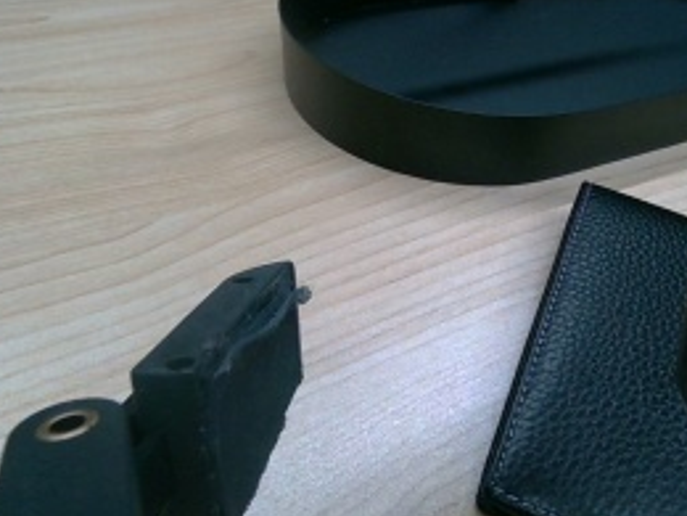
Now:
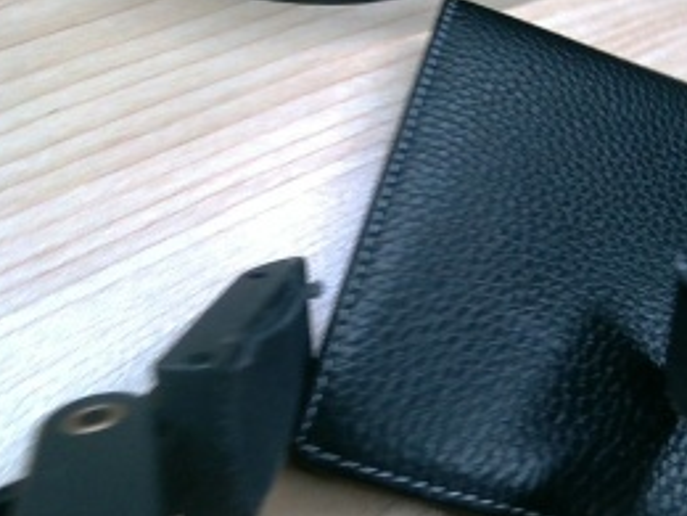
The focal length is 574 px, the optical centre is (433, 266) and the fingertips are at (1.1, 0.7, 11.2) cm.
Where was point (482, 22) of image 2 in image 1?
[611, 200]
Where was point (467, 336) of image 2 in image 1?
[611, 422]
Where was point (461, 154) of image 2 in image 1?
[600, 293]
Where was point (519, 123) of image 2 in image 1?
[642, 272]
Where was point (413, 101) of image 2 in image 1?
[562, 254]
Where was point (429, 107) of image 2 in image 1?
[575, 258]
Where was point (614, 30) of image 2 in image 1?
out of view
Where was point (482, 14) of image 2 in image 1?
[610, 195]
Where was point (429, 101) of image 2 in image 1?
[575, 255]
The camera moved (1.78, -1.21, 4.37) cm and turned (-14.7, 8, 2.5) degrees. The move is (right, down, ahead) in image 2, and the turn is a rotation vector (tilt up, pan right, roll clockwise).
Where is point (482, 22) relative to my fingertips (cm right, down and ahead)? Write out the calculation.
Match in image 1: (611, 200)
Lens distortion: small
With the camera's turn undone = (611, 200) rotated by (14.7, -8, -2.5) degrees = (528, 41)
Shift in x = 528 - 482 = 46 px
Pixels from centre = 528 - 433 = 95 px
Depth = (focal length · move right - pixels from centre · move ahead) / shift = (574 · 1.78 - 95 · 4.37) / 46 = (1021.72 - 415.15) / 46 = 606.57 / 46 = 13.2 cm
Right of the camera = (x - centre x) · depth / focal length = (482 - 433) · 13.2 / 574 = 1.1 cm
Down from the camera = (y - centre y) · depth / focal length = (22 - 266) · 13.2 / 574 = -5.6 cm
Offset = (right, down, depth) - fingertips = (1.1, -5.6, 13.2) - (1.1, 0.7, 11.2) = (0.0, -6.3, 2.0) cm
Would the fingertips close on that exact spot? no
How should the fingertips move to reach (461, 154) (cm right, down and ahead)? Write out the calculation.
Match in image 1: (600, 293)
Lens distortion: small
With the camera's turn undone = (600, 293) rotated by (14.7, -8, -2.5) degrees = (516, 140)
Shift in x = 516 - 461 = 55 px
Pixels from centre = 516 - 433 = 83 px
Depth = (focal length · move right - pixels from centre · move ahead) / shift = (574 · 1.78 - 83 · 4.37) / 55 = (1021.72 - 362.71) / 55 = 659.01 / 55 = 12.0 cm
Right of the camera = (x - centre x) · depth / focal length = (461 - 433) · 12.0 / 574 = 0.6 cm
Down from the camera = (y - centre y) · depth / focal length = (154 - 266) · 12.0 / 574 = -2.3 cm
Offset = (right, down, depth) - fingertips = (0.6, -2.3, 12.0) - (1.1, 0.7, 11.2) = (-0.5, -3.0, 0.8) cm
Would the fingertips close on that exact spot? no
